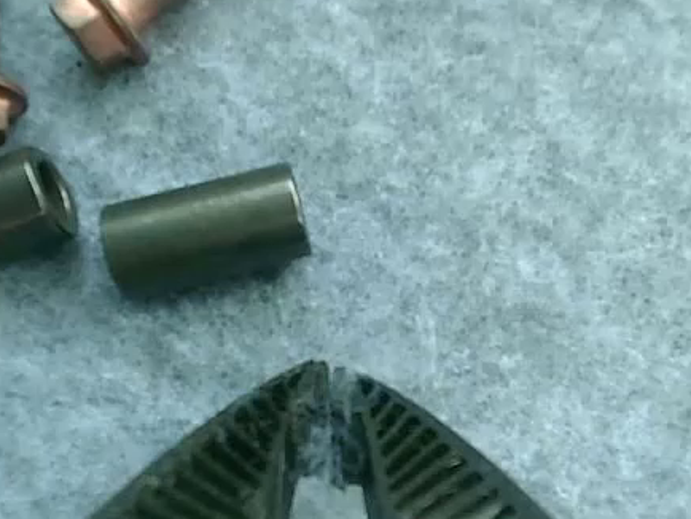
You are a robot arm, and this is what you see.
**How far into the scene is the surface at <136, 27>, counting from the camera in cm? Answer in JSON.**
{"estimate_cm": 13.8}

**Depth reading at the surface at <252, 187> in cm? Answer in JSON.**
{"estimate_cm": 12.9}

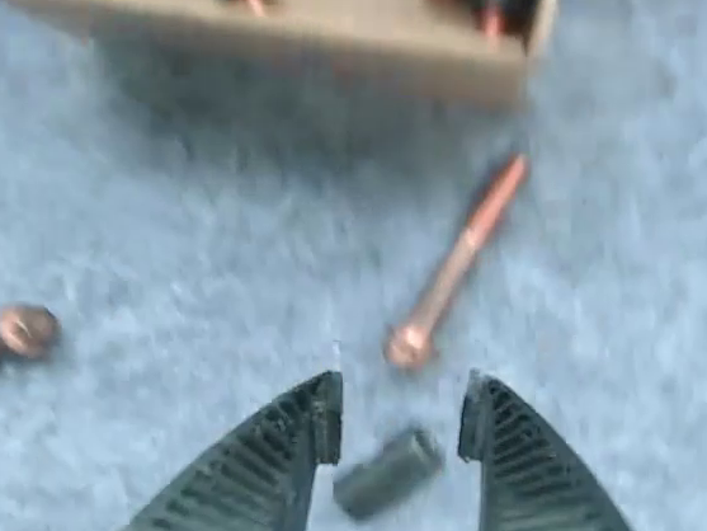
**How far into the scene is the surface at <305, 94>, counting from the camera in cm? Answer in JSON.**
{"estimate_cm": 19.8}

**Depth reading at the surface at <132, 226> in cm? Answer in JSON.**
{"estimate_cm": 21.7}

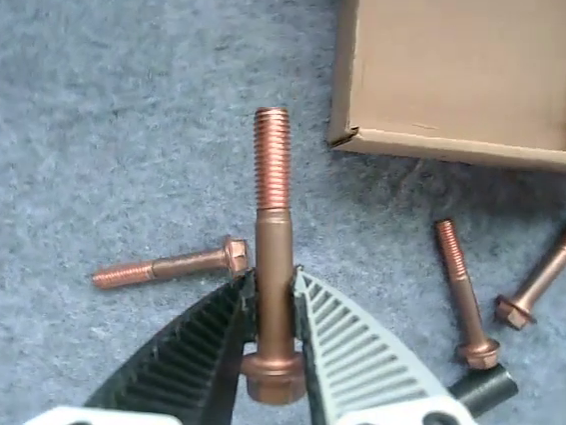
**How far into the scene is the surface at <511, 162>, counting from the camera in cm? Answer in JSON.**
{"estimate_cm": 19.5}

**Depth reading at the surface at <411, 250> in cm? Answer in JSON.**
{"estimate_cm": 23.3}

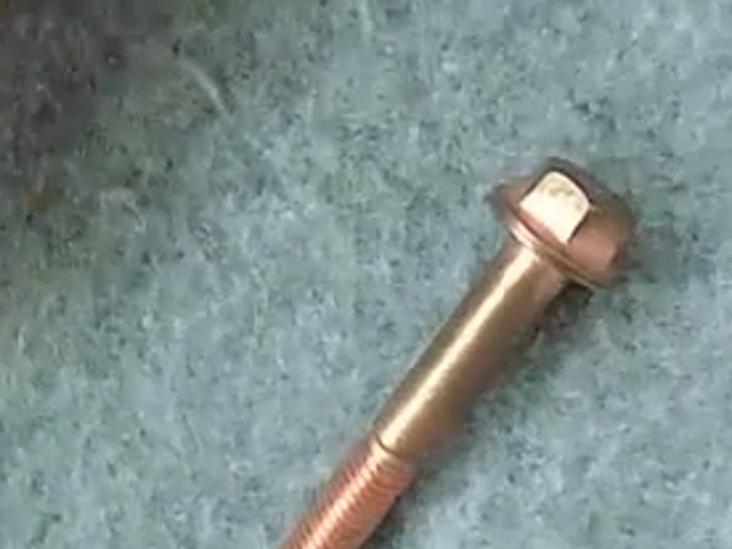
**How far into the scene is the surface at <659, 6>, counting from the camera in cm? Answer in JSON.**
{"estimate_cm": 16.4}

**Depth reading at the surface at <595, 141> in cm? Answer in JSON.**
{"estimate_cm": 16.8}

